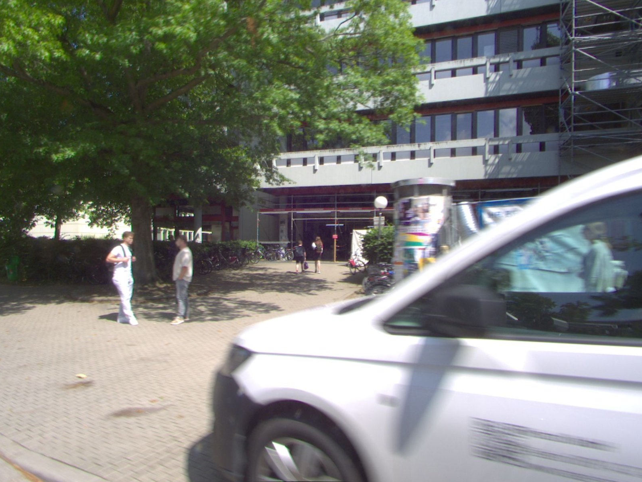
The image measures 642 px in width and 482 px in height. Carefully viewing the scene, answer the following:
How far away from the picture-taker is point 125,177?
10208mm

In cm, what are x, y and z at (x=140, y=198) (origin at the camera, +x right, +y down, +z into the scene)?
(-544, -122, 1156)

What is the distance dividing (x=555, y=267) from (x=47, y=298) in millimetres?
12296

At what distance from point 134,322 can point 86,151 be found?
4.72 meters

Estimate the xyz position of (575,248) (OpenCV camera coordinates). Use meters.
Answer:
(0.89, 0.02, 1.43)

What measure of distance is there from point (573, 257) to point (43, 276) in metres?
19.5

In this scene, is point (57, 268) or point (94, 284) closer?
point (94, 284)

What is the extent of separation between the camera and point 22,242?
15.9m

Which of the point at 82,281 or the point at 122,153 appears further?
the point at 82,281

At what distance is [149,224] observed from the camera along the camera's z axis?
11.7 meters

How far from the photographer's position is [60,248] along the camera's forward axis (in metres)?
15.0

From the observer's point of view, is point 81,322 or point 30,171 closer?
point 81,322

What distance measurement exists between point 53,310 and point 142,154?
4260 mm

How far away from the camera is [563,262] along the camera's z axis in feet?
4.63

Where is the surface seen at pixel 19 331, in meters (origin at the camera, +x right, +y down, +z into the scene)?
(-5.29, 1.52, 6.60)

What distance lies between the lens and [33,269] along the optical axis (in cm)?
1620

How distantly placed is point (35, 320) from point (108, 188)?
484 centimetres

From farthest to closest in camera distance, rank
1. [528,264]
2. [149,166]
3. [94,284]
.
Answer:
[94,284], [149,166], [528,264]

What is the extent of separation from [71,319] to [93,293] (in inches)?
121

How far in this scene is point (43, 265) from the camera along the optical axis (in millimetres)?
15315

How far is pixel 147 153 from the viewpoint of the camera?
363 inches

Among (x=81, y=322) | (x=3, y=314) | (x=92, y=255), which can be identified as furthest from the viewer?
(x=92, y=255)

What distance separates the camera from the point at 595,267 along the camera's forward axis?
1409 millimetres
